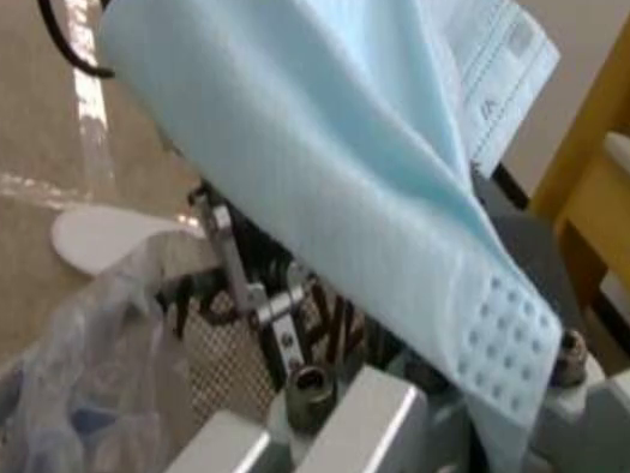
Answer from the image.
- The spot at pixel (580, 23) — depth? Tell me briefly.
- 162.9 cm.
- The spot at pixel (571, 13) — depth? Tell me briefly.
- 165.6 cm.
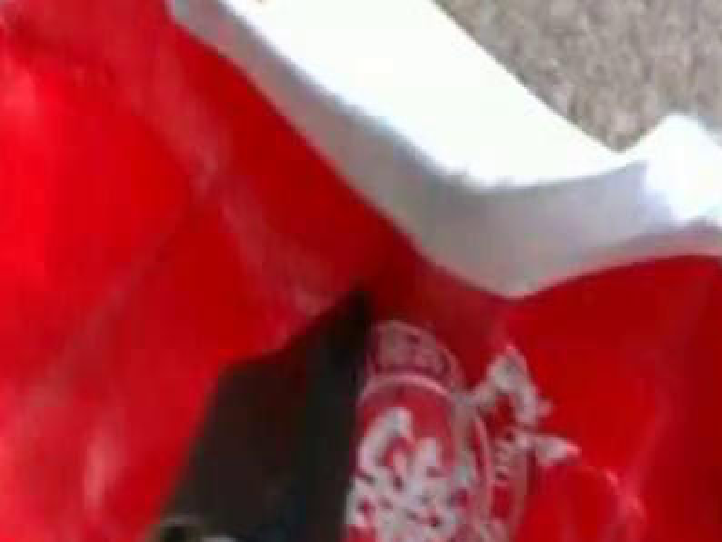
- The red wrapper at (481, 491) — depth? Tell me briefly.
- 13.1 cm.
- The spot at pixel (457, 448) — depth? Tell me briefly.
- 13.2 cm.
